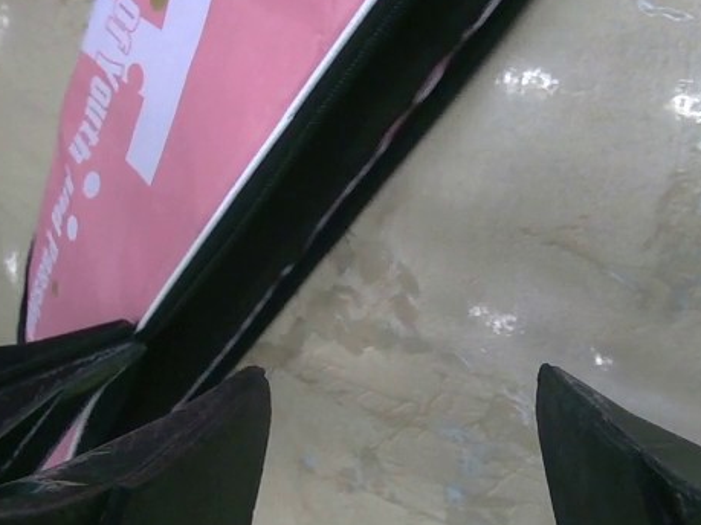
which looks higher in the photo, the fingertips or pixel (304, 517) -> the fingertips
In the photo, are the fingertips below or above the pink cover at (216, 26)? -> below
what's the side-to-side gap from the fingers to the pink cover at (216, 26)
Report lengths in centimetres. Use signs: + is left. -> 6.6
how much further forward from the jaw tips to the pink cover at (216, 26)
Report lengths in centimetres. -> 13.0
